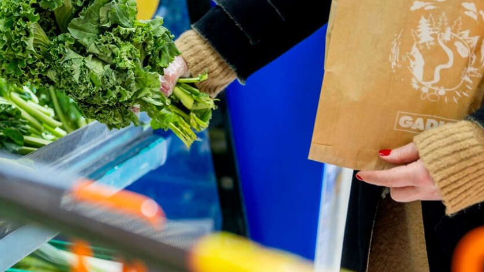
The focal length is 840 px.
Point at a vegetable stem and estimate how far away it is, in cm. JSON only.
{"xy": [34, 111], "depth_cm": 123.6}
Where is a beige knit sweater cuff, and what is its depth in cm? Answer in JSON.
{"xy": [462, 163], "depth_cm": 93.2}
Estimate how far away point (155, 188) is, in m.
1.541
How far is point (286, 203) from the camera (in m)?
1.623
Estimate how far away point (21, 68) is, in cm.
97.0
